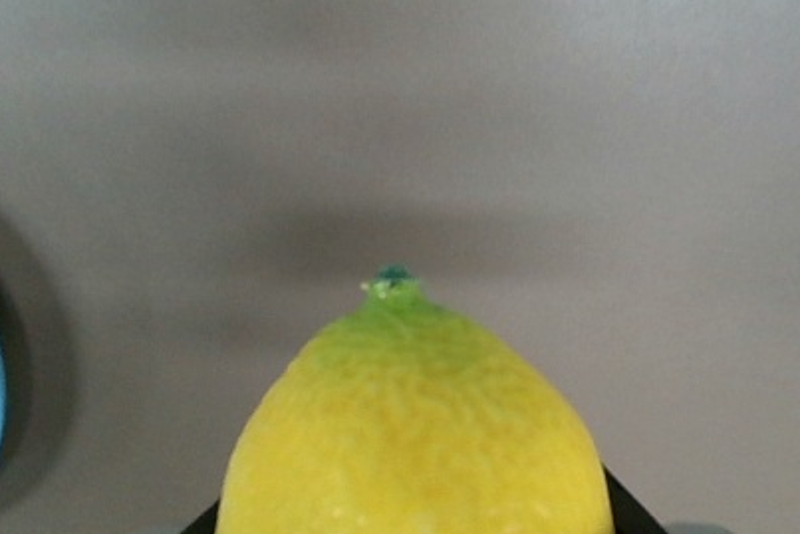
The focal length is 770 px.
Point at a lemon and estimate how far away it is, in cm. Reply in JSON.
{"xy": [413, 511], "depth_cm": 9.2}
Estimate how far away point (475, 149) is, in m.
0.31
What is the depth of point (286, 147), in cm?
31.5
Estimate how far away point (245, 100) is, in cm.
30.9
